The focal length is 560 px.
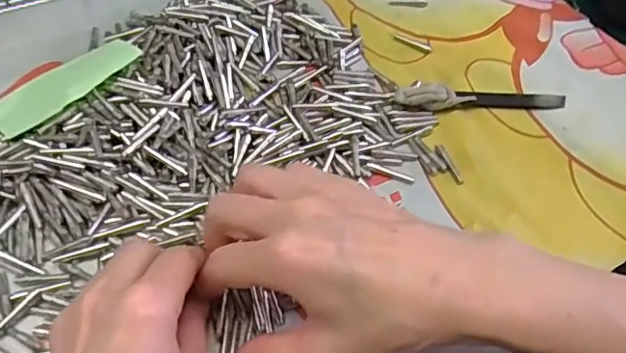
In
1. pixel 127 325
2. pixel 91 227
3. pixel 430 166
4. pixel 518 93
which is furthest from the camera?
pixel 518 93

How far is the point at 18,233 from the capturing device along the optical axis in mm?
301

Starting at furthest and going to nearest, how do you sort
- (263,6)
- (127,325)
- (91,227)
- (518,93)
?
(263,6), (518,93), (91,227), (127,325)

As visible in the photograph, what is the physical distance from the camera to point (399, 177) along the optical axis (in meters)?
0.328

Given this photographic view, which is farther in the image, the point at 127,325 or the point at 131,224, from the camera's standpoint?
the point at 131,224

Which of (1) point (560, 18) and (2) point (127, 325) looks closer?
(2) point (127, 325)

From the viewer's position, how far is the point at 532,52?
1.274ft

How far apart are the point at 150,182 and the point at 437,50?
8.48 inches

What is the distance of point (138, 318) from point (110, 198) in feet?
0.400

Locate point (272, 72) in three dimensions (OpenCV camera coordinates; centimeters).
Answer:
(-2.8, -7.0, 37.7)

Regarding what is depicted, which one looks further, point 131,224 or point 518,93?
point 518,93

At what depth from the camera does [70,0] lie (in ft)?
1.351

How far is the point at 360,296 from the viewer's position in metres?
0.214

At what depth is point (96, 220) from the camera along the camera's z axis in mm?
305

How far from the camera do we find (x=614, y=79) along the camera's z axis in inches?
14.78

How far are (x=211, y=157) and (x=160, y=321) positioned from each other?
13.0 cm

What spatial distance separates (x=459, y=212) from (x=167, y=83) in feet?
0.643

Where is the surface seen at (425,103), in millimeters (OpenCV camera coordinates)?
(71, -46, 353)

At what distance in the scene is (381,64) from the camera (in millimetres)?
384

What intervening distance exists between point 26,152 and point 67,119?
3.1 centimetres

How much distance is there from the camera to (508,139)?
0.343m

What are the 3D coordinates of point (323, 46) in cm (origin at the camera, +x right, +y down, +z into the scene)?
(0.7, -9.0, 38.6)

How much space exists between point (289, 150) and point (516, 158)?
0.136 metres
